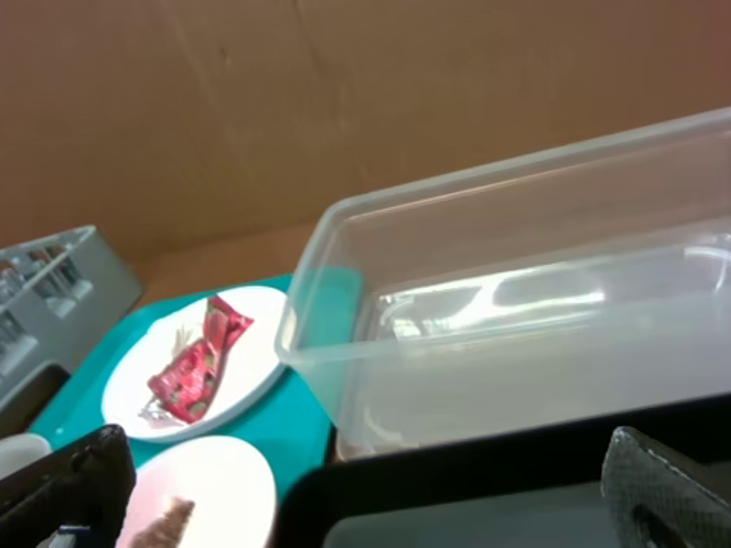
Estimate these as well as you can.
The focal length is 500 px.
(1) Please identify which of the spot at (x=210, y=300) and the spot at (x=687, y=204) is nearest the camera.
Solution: The spot at (x=687, y=204).
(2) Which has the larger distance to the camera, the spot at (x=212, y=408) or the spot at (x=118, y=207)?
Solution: The spot at (x=118, y=207).
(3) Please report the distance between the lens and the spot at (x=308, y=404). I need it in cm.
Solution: ~38.5cm.
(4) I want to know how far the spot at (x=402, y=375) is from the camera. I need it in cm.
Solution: ~27.4cm.
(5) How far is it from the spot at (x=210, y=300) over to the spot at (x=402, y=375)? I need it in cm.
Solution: ~27.0cm.
